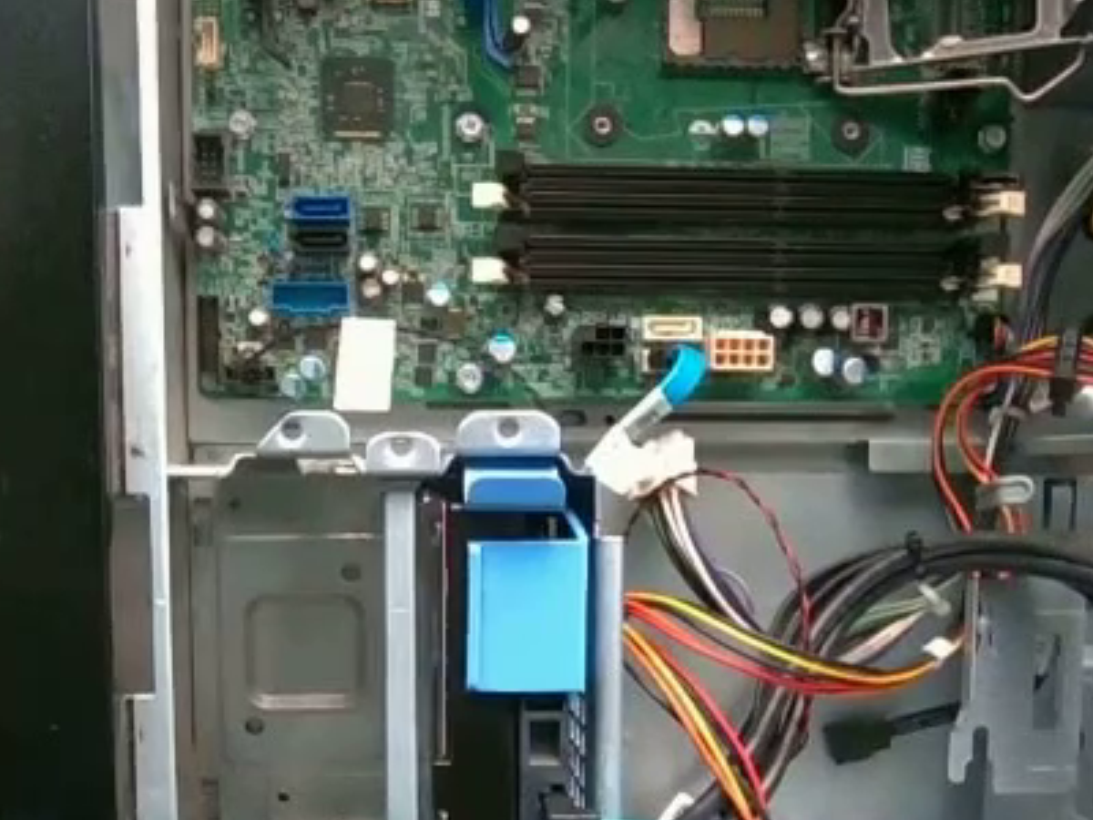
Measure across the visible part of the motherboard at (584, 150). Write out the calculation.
True size ≈ 24.1 cm
Opposite edges: (192, 150), (1009, 150)
Size in the image = 1009 - 192 = 817 px
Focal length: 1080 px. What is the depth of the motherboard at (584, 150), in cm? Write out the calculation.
Distance from the camera = focal length * true size / size in the image = 1080 * 24.1 / 817 = 31.9 cm
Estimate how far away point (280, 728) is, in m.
0.34
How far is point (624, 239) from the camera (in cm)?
31.3
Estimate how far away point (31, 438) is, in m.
0.16
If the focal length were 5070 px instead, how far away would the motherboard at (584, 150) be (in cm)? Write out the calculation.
Distance from the camera = focal length * true size / size in the image = 5070 * 24.1 / 817 = 149.6 cm
